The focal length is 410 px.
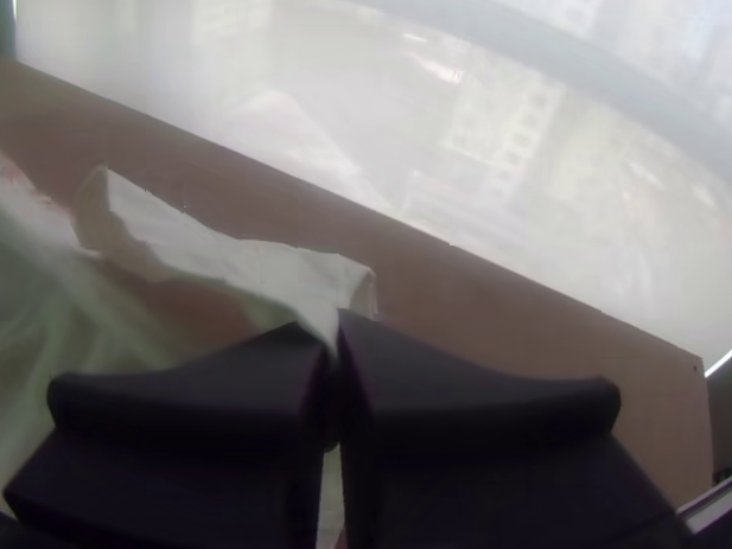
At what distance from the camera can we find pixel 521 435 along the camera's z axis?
0.136 ft

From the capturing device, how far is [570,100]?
43.3 cm

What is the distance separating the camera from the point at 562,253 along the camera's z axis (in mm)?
579

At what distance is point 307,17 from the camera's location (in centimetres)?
47.9

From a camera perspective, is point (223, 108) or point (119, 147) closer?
point (119, 147)

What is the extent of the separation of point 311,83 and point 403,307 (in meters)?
0.400

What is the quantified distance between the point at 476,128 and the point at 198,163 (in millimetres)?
358

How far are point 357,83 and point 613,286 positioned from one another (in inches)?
20.12

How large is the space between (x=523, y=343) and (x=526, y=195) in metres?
0.295

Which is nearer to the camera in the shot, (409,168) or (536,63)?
(536,63)

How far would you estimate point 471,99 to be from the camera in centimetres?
48.7

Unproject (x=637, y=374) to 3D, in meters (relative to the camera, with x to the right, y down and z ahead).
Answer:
(0.263, 0.107, 0.326)

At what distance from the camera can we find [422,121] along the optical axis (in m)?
0.533

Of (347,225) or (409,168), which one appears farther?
(409,168)

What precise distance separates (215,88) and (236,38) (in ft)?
0.359

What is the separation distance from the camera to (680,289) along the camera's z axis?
52.3 cm

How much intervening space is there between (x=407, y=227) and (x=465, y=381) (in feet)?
1.106

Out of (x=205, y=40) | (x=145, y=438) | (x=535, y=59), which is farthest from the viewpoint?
(x=205, y=40)

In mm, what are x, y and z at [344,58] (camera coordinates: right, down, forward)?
(-27, -297, 508)

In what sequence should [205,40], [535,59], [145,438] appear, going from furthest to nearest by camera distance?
1. [205,40]
2. [535,59]
3. [145,438]

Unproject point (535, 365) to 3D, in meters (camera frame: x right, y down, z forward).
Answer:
(0.139, 0.078, 0.310)

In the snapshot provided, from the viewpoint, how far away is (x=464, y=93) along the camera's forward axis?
1.587ft

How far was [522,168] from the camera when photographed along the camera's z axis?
0.523m
